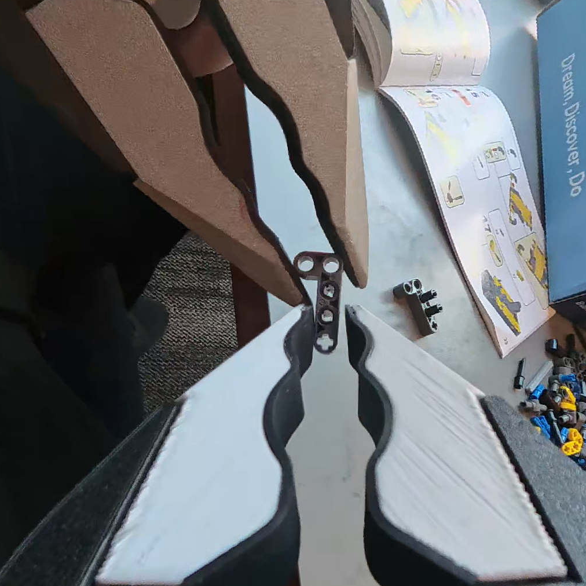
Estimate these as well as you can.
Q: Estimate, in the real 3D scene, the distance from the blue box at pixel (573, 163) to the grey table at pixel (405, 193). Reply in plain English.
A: Roughly 17.8 centimeters in a straight line.
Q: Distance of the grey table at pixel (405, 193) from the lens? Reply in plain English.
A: The camera is 28.4 centimeters from the grey table at pixel (405, 193).
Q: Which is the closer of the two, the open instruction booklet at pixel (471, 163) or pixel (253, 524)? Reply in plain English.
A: It looks like pixel (253, 524) is nearer.
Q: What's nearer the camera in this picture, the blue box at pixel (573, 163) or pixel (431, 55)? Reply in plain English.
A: Pixel (431, 55) is nearer the lens.
